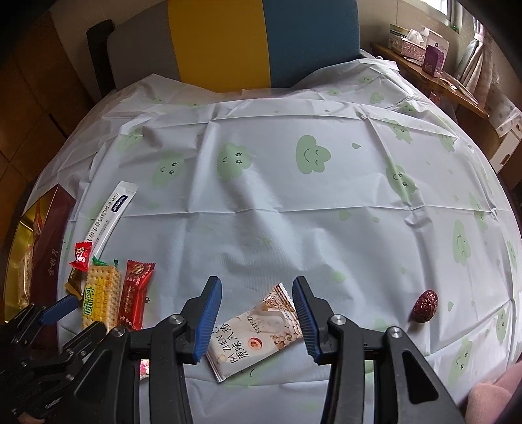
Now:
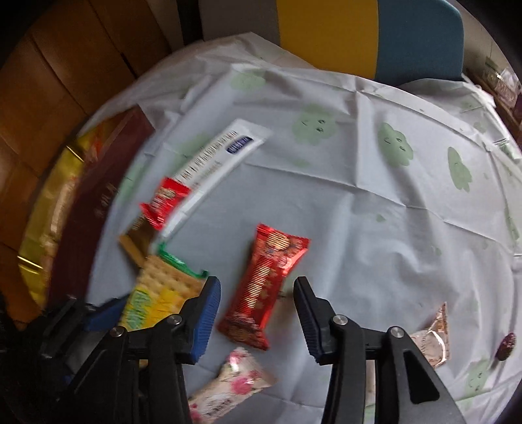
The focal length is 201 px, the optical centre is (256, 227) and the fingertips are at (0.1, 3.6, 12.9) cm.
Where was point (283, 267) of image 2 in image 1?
[138, 284]
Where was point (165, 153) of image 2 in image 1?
[80, 220]
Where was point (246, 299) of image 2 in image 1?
[124, 307]
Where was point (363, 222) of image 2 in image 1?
[195, 237]
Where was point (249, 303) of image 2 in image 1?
[125, 310]
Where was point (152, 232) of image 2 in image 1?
[80, 277]
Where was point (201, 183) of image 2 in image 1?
[100, 237]
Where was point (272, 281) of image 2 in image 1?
[133, 294]
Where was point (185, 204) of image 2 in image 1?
[94, 254]
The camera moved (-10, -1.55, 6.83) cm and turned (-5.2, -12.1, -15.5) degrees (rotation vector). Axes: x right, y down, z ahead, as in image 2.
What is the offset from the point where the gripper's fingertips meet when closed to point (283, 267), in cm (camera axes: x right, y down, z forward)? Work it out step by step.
In image 1: (138, 284)
Lens distortion: too large to triangulate
Depth by eye: about 12.2 cm
Right of the camera = (x - centre x) * depth / focal length = (283 - 256) * 12.2 / 201 = 1.6 cm
Down from the camera = (y - centre y) * depth / focal length = (267 - 227) * 12.2 / 201 = 2.4 cm
From the fingertips = (right, down, depth) - fingertips = (1.6, 2.4, 12.2) - (0.1, 3.6, 12.9) = (1.5, -1.2, -0.7) cm
If I closed now, would that point be between the fingertips? maybe
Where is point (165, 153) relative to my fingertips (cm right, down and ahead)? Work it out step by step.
In image 1: (80, 220)
Lens distortion: too large to triangulate
Depth by eye: about 19.3 cm
Right of the camera: about -10.0 cm
Down from the camera: about -8.1 cm
From the fingertips = (right, down, depth) - fingertips = (-10.0, -8.1, 19.3) - (0.1, 3.6, 12.9) = (-10.1, -11.7, 6.4) cm
If I closed now, would that point be between the fingertips? no
